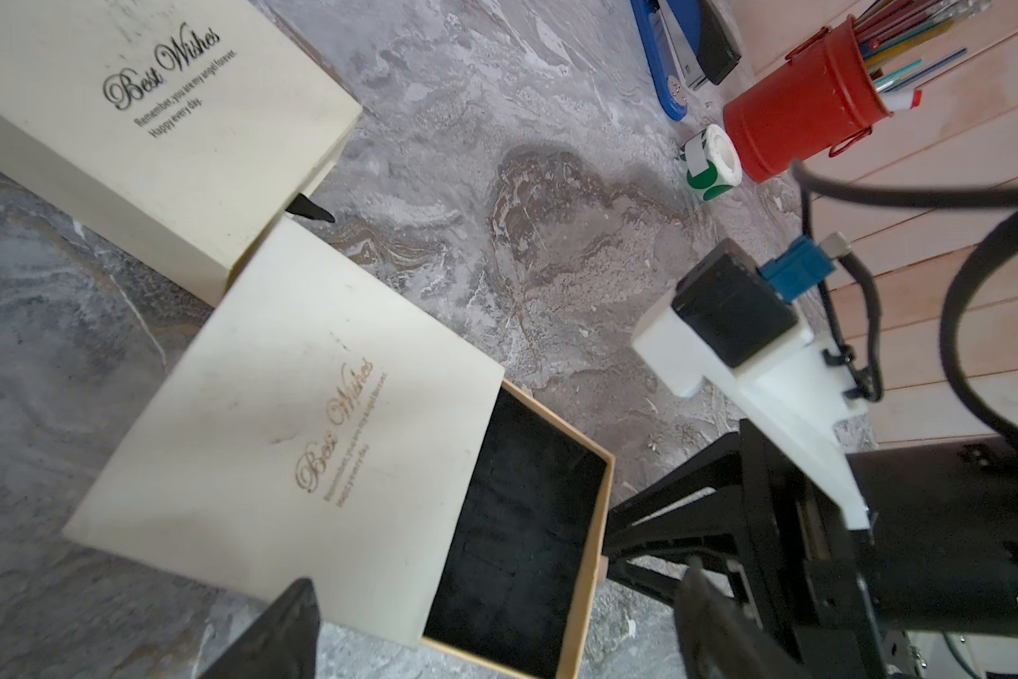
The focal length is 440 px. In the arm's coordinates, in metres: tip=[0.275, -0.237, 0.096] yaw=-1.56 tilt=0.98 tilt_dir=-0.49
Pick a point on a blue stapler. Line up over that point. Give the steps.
Blue stapler: at (676, 30)
Spot straight below the gripper: (410, 570)
Offset right in the picture ≈ 0.219 m
Offset up in the picture ≈ 0.376 m
Picture right, in the arm's axes = (cos(yaw), sin(yaw)) = (cos(-1.56), sin(-1.56)) = (0.011, -1.000)
Picture up, in the arm's axes = (-sin(yaw), cos(yaw)) = (1.000, 0.011)
Move = offset right × picture right + offset up × picture up = 0.219 × (0.011, -1.000) + 0.376 × (1.000, 0.011) = (0.378, -0.215) m
Goal = tip + move = (0.275, -0.237) + (0.378, -0.215) = (0.653, -0.452) m
Length of the move = √(0.378² + (-0.215)²) = 0.435 m
Lined up before moving (within 0.02 m)? 0.435 ≥ 0.02, so no
